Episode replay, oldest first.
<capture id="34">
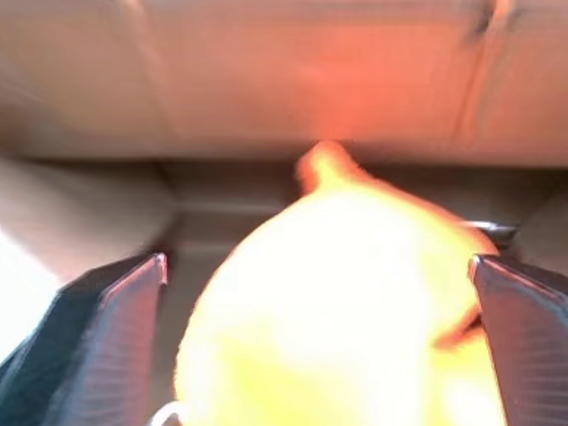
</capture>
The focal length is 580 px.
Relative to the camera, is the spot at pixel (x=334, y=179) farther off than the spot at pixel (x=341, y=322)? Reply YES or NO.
YES

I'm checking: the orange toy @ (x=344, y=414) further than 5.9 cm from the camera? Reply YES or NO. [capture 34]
YES

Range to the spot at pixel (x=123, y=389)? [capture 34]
Seen from the camera, the spot at pixel (x=123, y=389) lies at a depth of 7.7 cm.

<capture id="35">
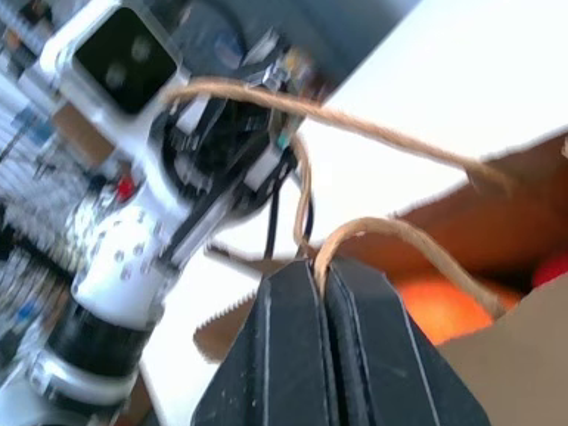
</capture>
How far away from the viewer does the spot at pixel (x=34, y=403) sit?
In this image, the depth of the spot at pixel (x=34, y=403) is roughly 31.9 cm.

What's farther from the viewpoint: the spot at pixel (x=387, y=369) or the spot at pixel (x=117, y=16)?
Between the spot at pixel (x=117, y=16) and the spot at pixel (x=387, y=369), the one that lies farther from the camera is the spot at pixel (x=117, y=16).

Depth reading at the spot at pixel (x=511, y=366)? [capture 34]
The spot at pixel (x=511, y=366) lies at roughly 9.0 cm from the camera.

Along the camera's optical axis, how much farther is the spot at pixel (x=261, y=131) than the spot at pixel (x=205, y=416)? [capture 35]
Compared with the spot at pixel (x=205, y=416), the spot at pixel (x=261, y=131) is farther from the lens by 18.3 cm.

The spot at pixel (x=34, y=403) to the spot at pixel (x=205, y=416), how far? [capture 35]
The direct distance between the spot at pixel (x=34, y=403) and the spot at pixel (x=205, y=416) works out to 29.8 cm.

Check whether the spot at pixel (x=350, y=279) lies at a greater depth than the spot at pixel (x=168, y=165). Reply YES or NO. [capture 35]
NO

